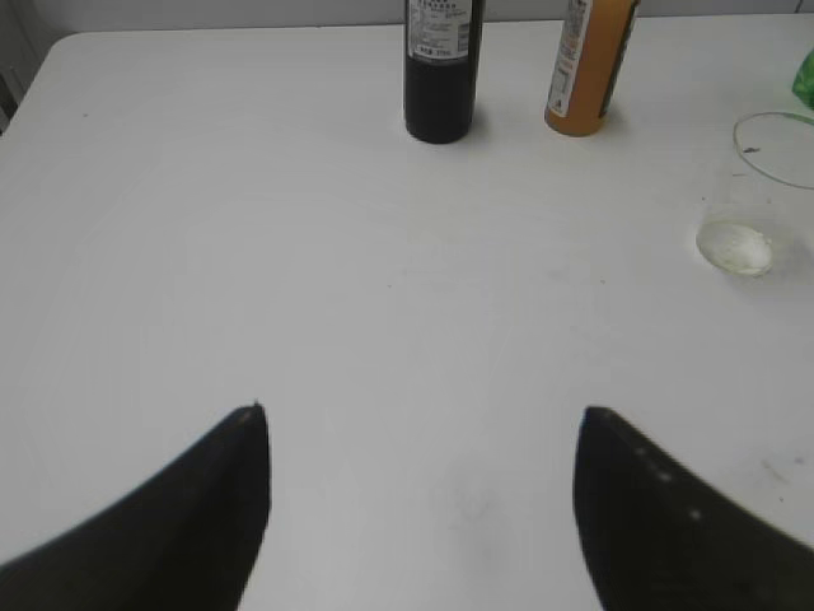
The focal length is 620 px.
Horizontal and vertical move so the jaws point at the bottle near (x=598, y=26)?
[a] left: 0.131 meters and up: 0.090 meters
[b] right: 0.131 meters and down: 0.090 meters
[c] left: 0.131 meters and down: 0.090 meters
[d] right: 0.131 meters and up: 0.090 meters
d
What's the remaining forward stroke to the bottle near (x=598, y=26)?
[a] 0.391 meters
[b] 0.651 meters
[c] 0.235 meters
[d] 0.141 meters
a
